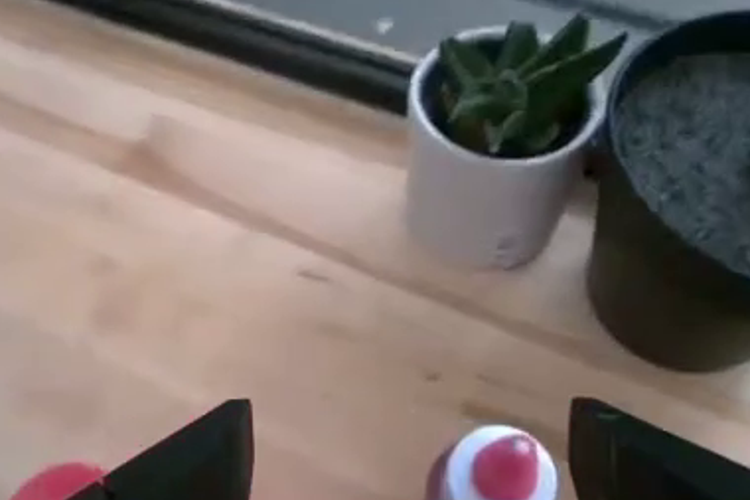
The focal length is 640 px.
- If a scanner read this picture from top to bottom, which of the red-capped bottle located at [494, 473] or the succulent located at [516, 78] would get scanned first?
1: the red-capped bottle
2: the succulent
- 2
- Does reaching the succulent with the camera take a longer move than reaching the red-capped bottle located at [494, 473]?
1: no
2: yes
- 2
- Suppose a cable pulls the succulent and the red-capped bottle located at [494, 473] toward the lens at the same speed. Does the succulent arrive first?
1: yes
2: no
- 2
